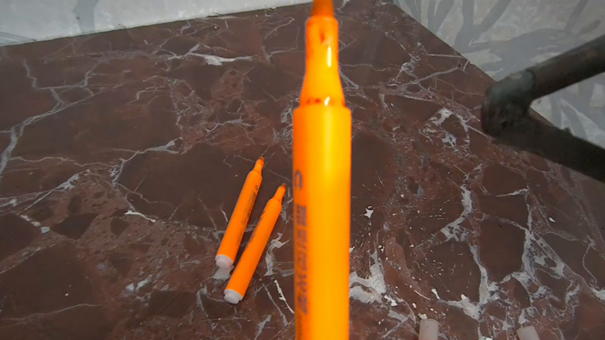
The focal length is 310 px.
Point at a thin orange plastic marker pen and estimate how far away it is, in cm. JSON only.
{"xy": [235, 288], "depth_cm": 24.7}
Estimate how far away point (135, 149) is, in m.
0.318
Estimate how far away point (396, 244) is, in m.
0.318
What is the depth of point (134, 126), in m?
0.334
